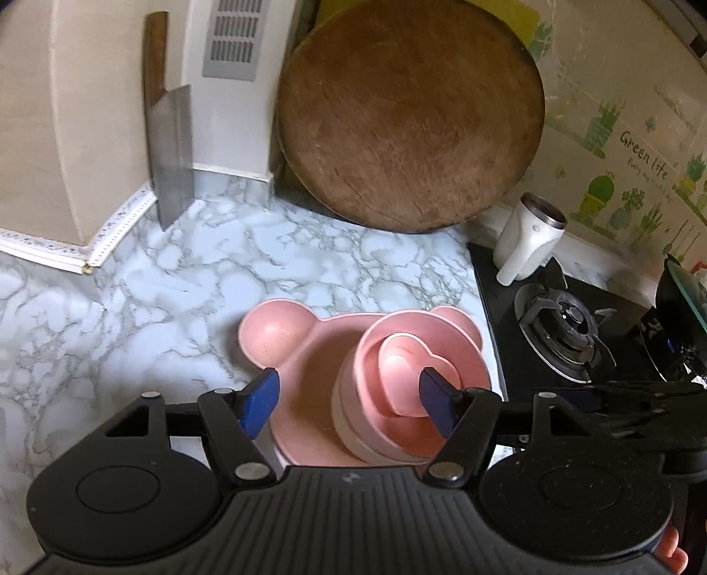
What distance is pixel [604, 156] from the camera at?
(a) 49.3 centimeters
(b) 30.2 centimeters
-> a
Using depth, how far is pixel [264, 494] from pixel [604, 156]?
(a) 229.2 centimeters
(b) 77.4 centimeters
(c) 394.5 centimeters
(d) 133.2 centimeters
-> b
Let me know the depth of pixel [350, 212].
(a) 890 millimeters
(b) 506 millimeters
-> b
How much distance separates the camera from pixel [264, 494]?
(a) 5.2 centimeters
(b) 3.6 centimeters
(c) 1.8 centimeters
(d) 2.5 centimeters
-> a
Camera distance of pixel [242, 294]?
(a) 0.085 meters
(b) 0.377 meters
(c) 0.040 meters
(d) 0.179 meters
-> b
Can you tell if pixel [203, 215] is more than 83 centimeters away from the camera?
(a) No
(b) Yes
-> a
